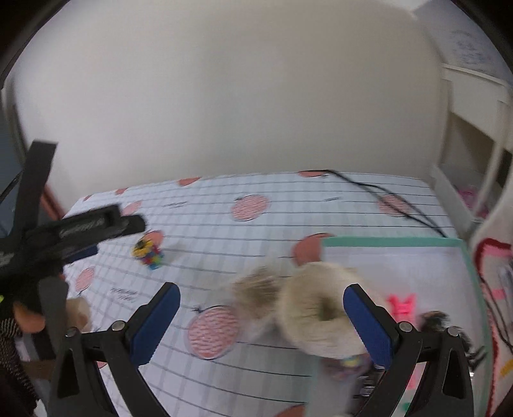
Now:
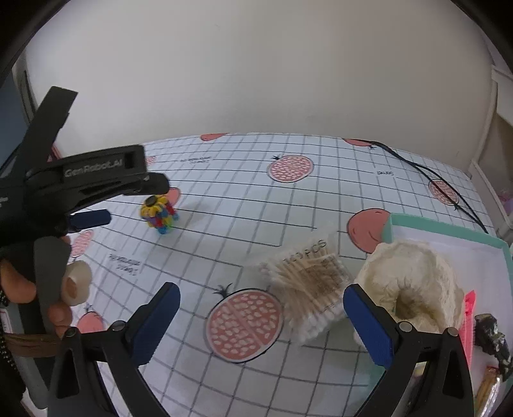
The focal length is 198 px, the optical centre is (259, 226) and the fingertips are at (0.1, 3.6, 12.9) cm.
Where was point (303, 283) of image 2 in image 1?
[248, 299]
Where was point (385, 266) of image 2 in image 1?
[303, 283]
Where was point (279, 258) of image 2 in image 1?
[235, 281]
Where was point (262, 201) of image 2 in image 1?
[226, 238]
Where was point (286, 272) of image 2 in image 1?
[240, 291]
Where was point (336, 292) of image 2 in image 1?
[271, 304]
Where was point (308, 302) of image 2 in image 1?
[252, 312]
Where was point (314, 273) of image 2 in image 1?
[256, 291]
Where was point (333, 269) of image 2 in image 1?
[270, 288]
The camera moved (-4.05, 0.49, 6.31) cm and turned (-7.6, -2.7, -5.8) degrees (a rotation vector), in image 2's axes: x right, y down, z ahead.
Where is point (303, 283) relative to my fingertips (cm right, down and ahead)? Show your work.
Same point in image 1: (248, 299)
Lens distortion: too large to triangulate
Estimated depth ≈ 13.6 cm
Right of the camera ≈ 3.2 cm
Down from the camera ≈ 4.1 cm
From the fingertips = (right, down, depth) - fingertips = (3.2, 4.1, 13.6) - (0.1, 3.6, 12.9) = (3.1, 0.5, 0.7) cm
Between the fingers? maybe
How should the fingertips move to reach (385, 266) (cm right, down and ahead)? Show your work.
Same point in image 1: (303, 283)
Lens distortion: too large to triangulate
Estimated depth ≈ 11.3 cm
Right of the camera ≈ 8.5 cm
Down from the camera ≈ 2.7 cm
From the fingertips = (right, down, depth) - fingertips = (8.5, 2.7, 11.3) - (0.1, 3.6, 12.9) = (8.4, -0.9, -1.6) cm
Between the fingers? no
